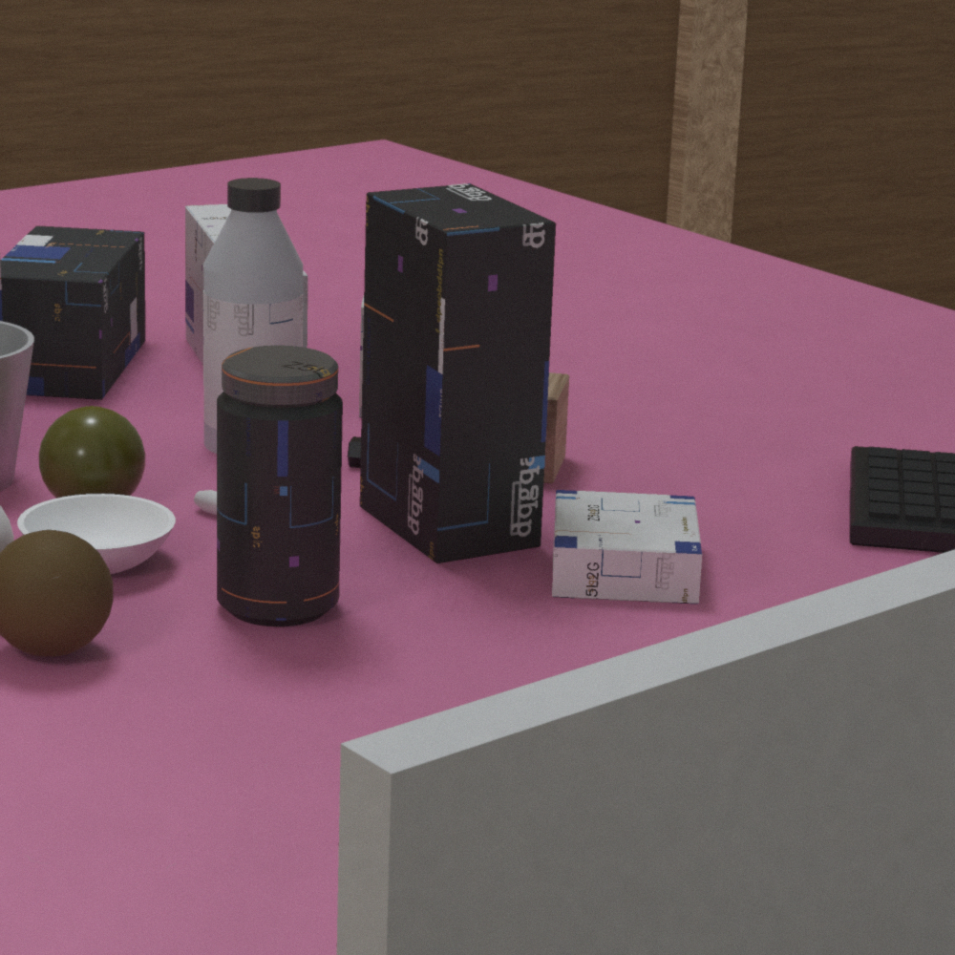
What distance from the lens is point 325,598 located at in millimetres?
1197

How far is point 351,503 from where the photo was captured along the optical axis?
1.360 m

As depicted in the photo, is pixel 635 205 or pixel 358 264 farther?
pixel 635 205

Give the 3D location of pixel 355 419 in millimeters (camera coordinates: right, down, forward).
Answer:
(-74, -35, 1498)

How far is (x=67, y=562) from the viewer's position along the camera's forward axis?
1127 mm

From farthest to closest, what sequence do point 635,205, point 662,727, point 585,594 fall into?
point 635,205
point 585,594
point 662,727

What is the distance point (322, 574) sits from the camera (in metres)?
1.191

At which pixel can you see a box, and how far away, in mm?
(626, 547), 1235 mm

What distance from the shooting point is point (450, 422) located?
125.6cm

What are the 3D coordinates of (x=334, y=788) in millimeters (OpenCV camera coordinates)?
(-60, 130, 1038)

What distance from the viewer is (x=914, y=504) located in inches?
52.88

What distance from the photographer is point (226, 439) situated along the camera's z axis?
1.169 m

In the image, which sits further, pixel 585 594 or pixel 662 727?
pixel 585 594

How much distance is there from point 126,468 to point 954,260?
3408mm

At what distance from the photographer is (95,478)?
1303 mm

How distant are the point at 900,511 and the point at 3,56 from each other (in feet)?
8.326

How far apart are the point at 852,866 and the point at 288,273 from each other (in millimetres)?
750

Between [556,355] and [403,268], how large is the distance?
0.382m
